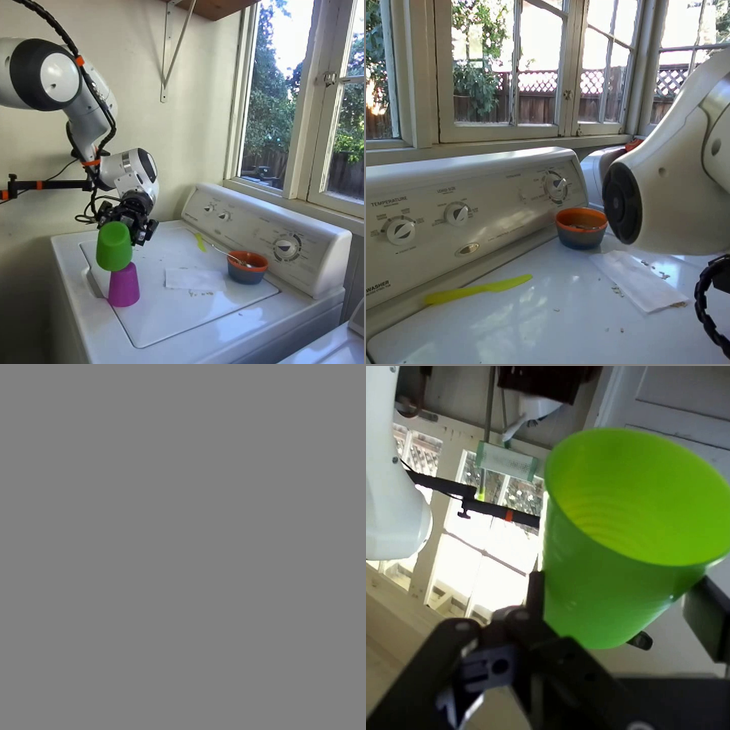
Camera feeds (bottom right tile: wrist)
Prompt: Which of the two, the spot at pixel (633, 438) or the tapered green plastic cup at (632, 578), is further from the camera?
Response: The spot at pixel (633, 438).

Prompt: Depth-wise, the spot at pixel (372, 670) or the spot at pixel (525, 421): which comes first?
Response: The spot at pixel (525, 421).

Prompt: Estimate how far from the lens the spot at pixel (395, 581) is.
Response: 2.21 m.

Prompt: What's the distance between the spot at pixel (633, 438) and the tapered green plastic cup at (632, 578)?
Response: 0.07 m.

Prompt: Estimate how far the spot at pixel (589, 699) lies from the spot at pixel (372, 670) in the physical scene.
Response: 2.24 m.

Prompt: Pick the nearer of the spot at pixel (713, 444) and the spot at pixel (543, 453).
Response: The spot at pixel (713, 444).

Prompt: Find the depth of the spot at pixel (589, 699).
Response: 0.08 m.

